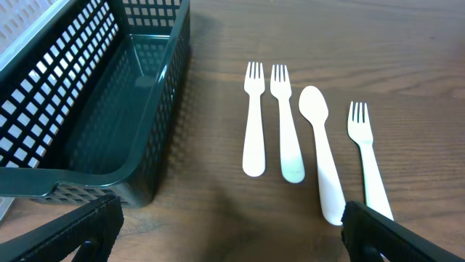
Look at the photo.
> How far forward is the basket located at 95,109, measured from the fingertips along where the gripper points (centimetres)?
18.3 cm in the pointing direction.
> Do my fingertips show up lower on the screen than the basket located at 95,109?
Yes.
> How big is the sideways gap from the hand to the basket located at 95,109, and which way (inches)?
Close to 6.2 in left.
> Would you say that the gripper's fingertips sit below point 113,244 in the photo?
No.
